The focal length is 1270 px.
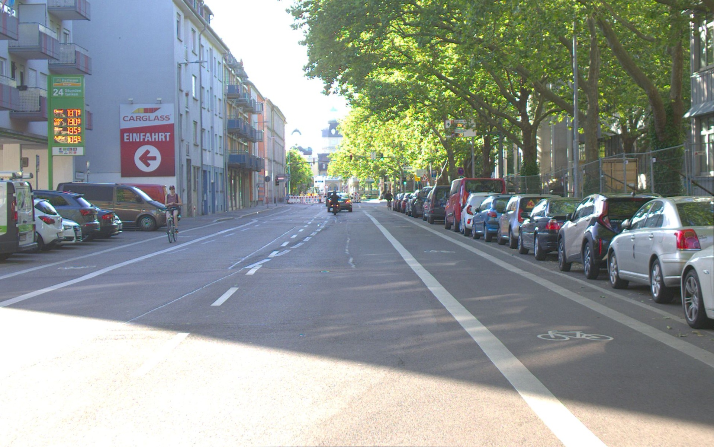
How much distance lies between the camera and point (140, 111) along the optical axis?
71.0 meters

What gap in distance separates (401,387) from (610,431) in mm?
2144

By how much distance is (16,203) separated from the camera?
2945 centimetres

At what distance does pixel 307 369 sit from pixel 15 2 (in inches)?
1593

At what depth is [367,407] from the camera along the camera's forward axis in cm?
920

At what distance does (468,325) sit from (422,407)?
5574 millimetres

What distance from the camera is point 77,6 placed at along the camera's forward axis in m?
62.8

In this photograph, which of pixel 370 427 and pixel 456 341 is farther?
pixel 456 341

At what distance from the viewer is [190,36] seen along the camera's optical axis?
74057 millimetres

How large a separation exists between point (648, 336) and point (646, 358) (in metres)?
1.69

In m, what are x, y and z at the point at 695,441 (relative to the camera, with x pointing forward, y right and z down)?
(8.06, 2.16, 1.39)

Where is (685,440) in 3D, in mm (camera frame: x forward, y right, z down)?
(8095, 2105, 1396)

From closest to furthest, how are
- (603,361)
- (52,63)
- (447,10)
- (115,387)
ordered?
1. (115,387)
2. (603,361)
3. (447,10)
4. (52,63)

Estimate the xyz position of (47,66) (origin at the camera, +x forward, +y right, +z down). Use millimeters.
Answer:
(60079, -14488, -7105)

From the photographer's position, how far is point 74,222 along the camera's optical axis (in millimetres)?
35770

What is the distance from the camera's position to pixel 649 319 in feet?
50.9

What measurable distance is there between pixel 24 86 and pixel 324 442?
149 feet

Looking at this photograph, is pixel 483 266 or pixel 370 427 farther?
pixel 483 266

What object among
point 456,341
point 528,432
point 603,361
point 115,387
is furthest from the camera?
point 456,341

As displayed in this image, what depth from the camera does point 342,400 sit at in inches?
376

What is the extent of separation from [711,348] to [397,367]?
3.52 meters

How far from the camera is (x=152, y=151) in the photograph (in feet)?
233

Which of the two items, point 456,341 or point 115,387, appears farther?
point 456,341
